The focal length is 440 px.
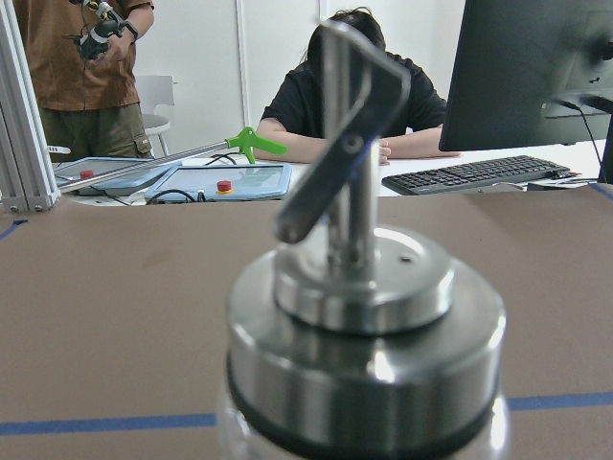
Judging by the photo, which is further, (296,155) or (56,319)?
(296,155)

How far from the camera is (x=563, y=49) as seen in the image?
70.3 cm

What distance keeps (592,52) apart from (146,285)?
767 millimetres

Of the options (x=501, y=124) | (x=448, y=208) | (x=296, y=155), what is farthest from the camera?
(x=296, y=155)

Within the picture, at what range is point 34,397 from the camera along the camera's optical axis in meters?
0.295

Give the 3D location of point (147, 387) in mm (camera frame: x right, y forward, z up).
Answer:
(-108, 301, -108)

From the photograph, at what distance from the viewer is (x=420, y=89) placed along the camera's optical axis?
128.4 cm

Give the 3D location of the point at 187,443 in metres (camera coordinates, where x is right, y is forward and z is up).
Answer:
(-0.070, 0.258, -0.125)

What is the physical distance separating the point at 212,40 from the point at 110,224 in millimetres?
1993

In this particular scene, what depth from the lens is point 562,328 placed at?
0.352m

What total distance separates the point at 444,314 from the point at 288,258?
0.182 feet

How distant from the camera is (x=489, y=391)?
14.3 centimetres

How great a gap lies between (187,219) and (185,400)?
325 millimetres

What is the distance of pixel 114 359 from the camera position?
1.075 feet

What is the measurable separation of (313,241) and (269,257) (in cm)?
2.1

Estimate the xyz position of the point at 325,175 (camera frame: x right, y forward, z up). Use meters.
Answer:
(0.005, 0.136, 0.016)

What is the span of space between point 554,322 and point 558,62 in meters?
0.534

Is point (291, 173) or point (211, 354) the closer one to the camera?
point (211, 354)

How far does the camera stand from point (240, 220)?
0.573 m

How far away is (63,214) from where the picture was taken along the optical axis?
602 millimetres

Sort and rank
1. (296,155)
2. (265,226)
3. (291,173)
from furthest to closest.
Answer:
1. (296,155)
2. (291,173)
3. (265,226)

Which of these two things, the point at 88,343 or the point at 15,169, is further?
the point at 15,169

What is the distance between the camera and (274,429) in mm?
134
